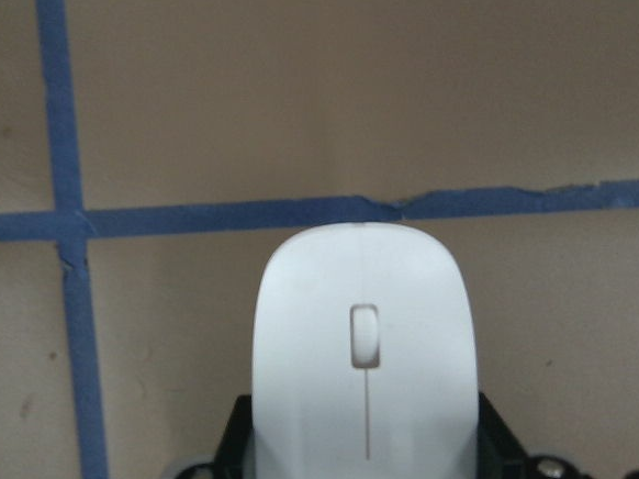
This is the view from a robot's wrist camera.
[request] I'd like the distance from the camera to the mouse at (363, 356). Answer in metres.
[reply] Depth: 0.126 m.
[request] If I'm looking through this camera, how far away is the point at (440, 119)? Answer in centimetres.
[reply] Around 17.8 cm.
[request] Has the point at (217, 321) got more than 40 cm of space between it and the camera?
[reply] no
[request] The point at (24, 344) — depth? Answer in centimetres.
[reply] Its depth is about 18.0 cm.
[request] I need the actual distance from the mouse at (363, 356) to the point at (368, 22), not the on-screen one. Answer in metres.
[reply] Approximately 0.115 m.
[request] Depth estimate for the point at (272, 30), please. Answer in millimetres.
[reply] Looks like 175 mm.
